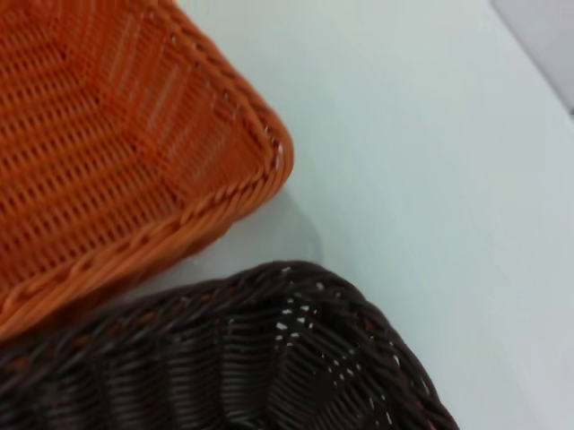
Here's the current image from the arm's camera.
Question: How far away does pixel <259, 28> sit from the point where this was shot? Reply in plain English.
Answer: In camera coordinates, pixel <259, 28> has a depth of 17 inches.

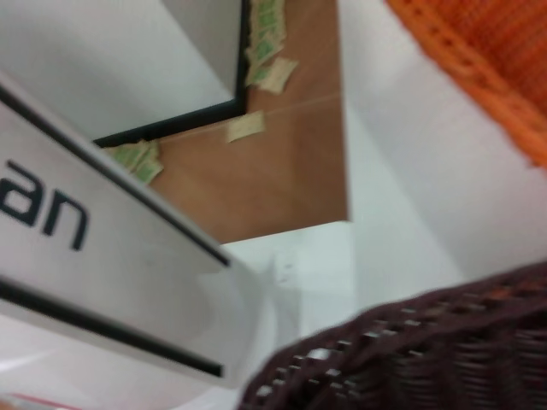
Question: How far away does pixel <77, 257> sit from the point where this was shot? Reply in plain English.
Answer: In camera coordinates, pixel <77, 257> has a depth of 19 inches.

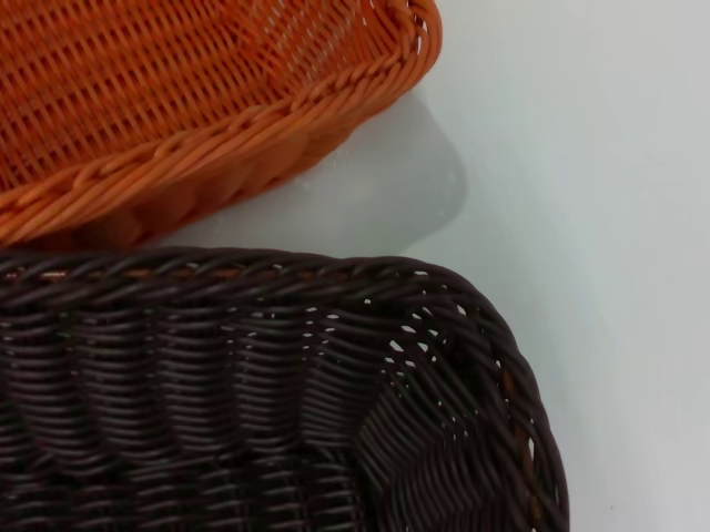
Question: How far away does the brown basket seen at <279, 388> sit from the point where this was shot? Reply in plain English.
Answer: In camera coordinates, the brown basket seen at <279, 388> has a depth of 9 inches.

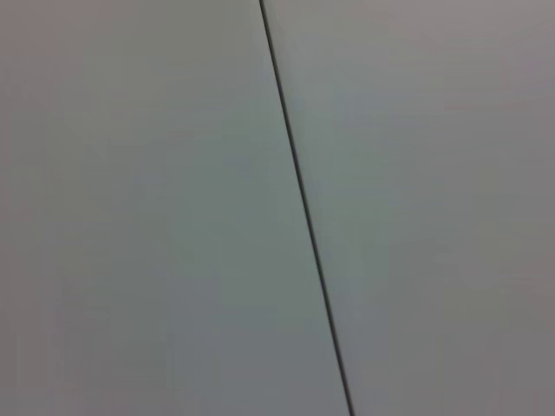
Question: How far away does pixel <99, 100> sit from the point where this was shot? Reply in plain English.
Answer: In camera coordinates, pixel <99, 100> has a depth of 15 inches.

